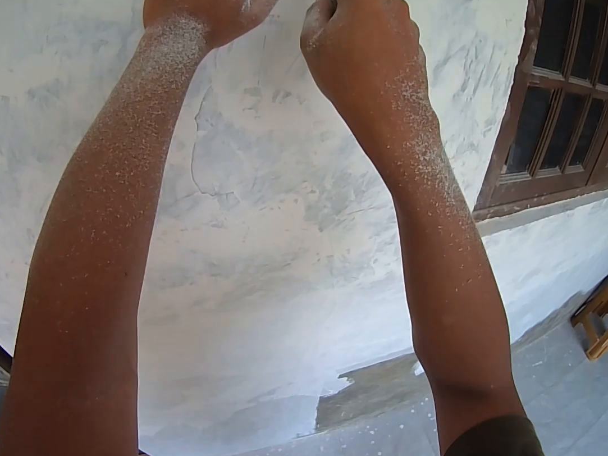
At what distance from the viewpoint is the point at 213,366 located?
0.666 m

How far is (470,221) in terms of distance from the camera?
0.209 m

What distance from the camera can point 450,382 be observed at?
0.245 meters

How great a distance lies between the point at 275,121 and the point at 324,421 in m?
1.245

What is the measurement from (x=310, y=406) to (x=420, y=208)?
1.026m

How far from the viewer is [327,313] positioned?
62.9cm

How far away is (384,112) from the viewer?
0.177m

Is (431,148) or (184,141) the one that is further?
(184,141)

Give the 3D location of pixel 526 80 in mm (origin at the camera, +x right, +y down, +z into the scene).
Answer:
(369, -238, 441)

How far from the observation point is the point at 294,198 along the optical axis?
1.393 ft

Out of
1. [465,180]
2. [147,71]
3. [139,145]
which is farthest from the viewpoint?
[465,180]

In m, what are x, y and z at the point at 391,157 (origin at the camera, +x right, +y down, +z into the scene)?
(0.049, -0.039, 0.184)

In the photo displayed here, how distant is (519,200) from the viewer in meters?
0.647

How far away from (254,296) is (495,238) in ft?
1.616

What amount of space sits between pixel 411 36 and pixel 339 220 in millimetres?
309

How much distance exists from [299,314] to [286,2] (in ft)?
1.617

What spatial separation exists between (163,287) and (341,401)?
0.880 metres

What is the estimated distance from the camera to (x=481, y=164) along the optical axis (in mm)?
487

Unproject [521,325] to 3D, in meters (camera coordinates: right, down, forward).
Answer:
(0.971, 0.430, 1.264)

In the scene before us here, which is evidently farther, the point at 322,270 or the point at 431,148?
the point at 322,270

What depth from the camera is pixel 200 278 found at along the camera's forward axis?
0.472 meters

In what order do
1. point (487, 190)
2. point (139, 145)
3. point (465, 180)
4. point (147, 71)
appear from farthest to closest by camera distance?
point (487, 190)
point (465, 180)
point (147, 71)
point (139, 145)
